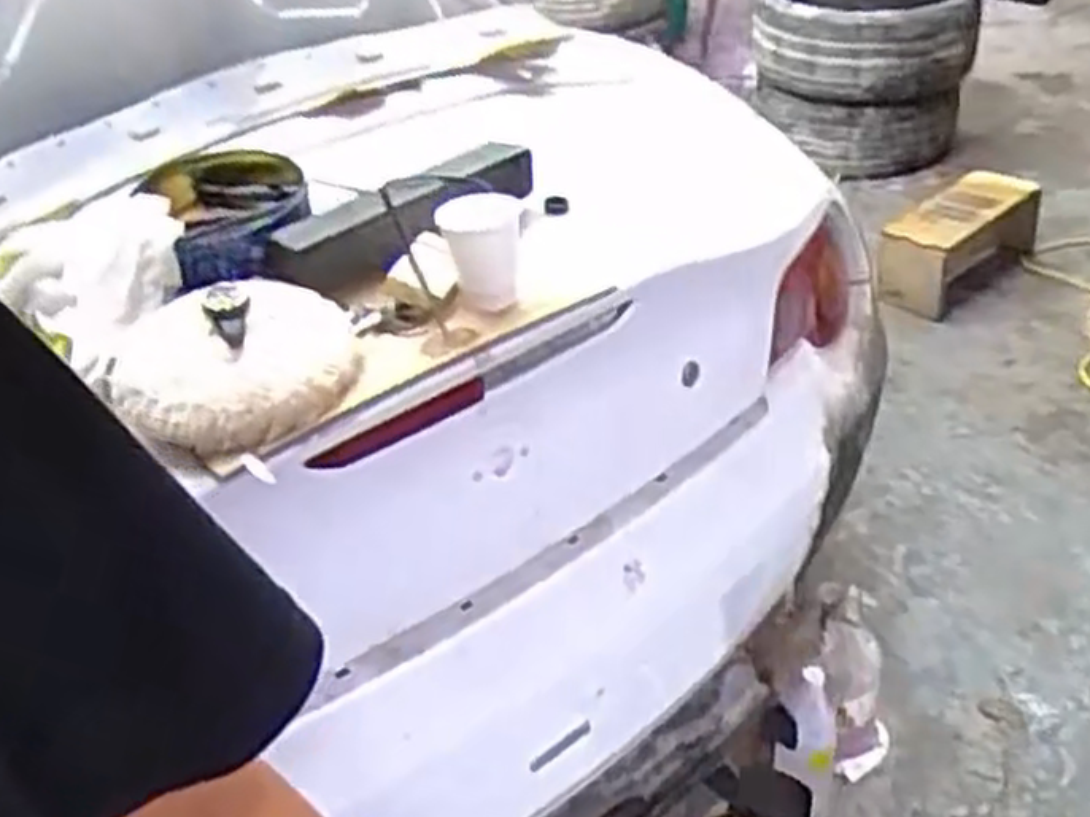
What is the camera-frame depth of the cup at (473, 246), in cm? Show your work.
Edges: (483, 192), (483, 313)
Real span across the line of sight ≈ 11.3 cm
Apparent span = 313 - 192 = 121 px
Focal length ≈ 1140 px
Depth = focal length · real span / apparent span = 1140 · 11.3 / 121 = 106.5 cm
